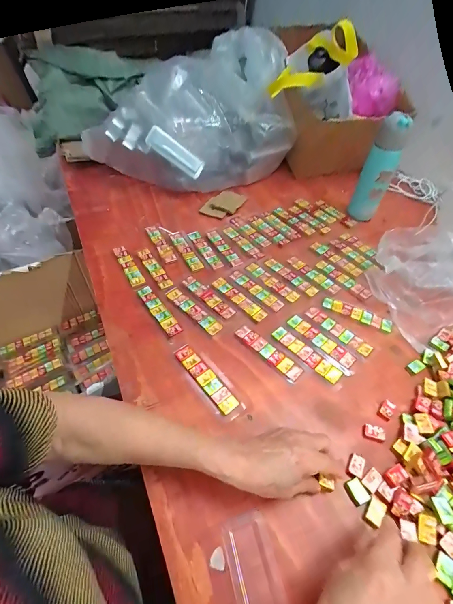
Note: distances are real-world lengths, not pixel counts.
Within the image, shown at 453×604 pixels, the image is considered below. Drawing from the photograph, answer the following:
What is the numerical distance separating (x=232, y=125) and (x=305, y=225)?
29.8cm

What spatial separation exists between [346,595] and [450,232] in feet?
1.895

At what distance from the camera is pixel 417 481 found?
13.51 inches

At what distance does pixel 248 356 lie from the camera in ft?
1.510

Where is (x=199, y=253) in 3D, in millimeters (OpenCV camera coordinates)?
(-55, -99, 608)

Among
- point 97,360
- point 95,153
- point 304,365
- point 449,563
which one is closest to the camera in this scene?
point 449,563

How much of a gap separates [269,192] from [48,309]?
66.4cm

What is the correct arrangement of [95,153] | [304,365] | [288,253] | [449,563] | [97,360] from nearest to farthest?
[449,563]
[304,365]
[288,253]
[97,360]
[95,153]

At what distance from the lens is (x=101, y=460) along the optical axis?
0.314 m

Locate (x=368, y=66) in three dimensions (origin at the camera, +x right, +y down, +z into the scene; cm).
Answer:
(37.3, -61.8, 77.4)

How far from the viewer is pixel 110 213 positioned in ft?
2.332

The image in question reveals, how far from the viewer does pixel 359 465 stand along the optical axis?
1.187 ft

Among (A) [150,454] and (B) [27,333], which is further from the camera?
(B) [27,333]

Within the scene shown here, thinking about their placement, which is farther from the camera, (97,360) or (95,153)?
(95,153)

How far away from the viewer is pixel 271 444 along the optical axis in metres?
0.317

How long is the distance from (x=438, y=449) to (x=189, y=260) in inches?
18.89

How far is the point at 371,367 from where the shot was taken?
45.5cm

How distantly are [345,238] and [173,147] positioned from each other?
44.0 cm

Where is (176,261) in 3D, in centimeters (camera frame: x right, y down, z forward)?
(-9.9, -8.0, 58.4)

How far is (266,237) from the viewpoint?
65.3 cm

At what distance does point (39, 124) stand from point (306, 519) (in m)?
1.113

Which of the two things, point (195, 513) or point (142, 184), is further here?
point (142, 184)

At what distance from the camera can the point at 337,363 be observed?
453 millimetres
